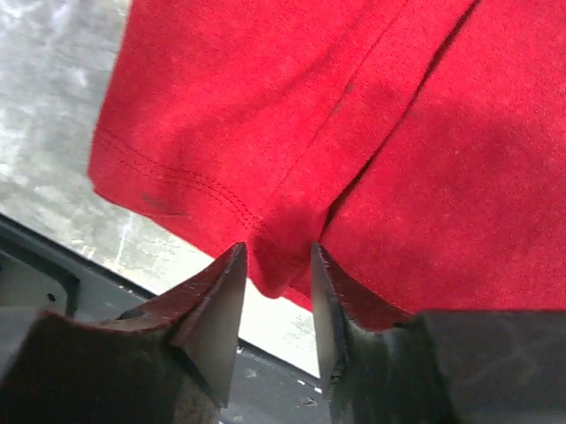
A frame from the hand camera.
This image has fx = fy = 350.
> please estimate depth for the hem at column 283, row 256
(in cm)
16.2 cm
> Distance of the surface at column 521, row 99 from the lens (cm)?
12.2 cm
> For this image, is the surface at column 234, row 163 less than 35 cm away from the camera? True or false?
true
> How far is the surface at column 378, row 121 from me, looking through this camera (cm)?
13.4 cm
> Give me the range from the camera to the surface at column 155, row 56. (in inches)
5.6 in
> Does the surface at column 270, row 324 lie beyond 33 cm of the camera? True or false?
false
